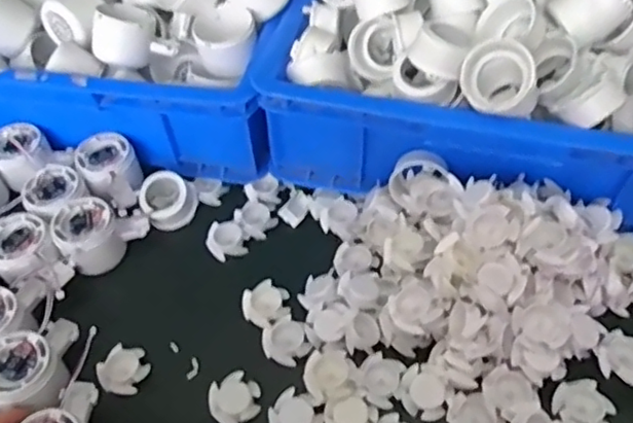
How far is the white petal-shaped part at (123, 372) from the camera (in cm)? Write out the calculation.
Opposite edges: (95, 369), (150, 369)
Real size ≈ 4.6 cm
Size in pixels = 150 - 95 = 55 px
Focal length ≈ 610 px
Distance from the camera = focal length * real size / size in pixels = 610 * 4.6 / 55 = 51.0 cm
